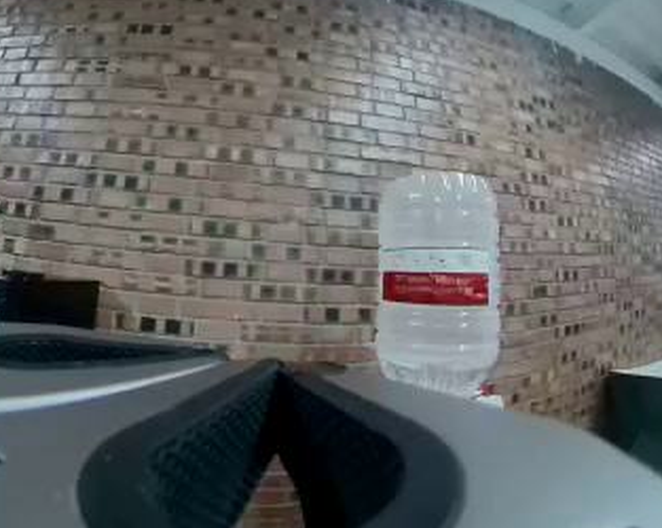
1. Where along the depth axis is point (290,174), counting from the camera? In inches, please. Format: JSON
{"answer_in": 37.8}
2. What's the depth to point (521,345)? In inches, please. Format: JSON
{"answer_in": 47.8}
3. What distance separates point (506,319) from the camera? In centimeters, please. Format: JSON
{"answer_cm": 119.4}
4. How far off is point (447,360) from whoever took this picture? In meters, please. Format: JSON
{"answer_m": 0.550}
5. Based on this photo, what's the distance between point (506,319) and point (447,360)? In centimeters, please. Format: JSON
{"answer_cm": 79.9}
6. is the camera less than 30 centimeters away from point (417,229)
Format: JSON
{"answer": false}
